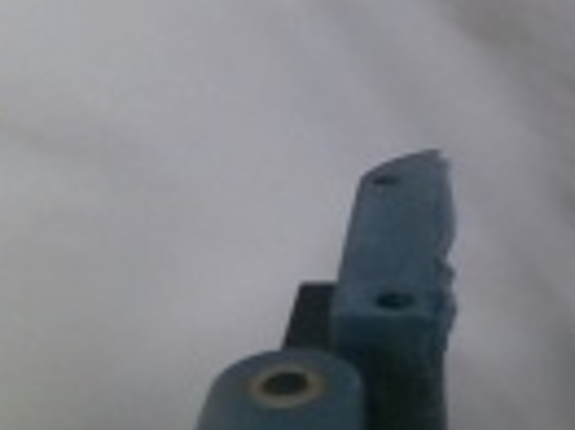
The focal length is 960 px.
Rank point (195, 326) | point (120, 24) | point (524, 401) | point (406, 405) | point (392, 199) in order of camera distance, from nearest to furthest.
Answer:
point (406, 405), point (392, 199), point (524, 401), point (195, 326), point (120, 24)

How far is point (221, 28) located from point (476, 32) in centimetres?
4.9

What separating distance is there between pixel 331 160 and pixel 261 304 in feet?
0.09

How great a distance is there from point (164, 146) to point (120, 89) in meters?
0.02

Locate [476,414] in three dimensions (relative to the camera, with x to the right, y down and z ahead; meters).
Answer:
(0.028, 0.029, 0.138)

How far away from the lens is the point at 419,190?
96 millimetres

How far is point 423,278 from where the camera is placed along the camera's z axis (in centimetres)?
7.9

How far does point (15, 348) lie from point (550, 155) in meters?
0.09

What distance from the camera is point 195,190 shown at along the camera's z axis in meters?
0.17

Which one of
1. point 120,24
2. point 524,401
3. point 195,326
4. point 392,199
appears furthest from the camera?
point 120,24

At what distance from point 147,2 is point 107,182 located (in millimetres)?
41

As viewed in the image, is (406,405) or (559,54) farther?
(559,54)

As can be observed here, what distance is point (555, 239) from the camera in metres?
0.14

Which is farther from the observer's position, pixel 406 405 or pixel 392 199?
pixel 392 199

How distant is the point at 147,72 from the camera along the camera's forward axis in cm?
18.5

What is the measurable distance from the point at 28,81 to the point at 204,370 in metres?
0.07

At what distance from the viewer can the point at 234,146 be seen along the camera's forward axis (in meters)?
0.17

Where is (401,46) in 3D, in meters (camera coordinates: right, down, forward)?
(0.021, -0.031, 0.173)

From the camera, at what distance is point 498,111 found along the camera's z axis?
0.527 ft

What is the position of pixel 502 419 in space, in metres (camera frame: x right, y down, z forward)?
(0.031, 0.030, 0.136)

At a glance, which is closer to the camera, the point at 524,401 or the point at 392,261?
the point at 392,261

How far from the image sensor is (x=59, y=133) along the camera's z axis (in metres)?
0.18

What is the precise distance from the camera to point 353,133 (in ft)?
0.55
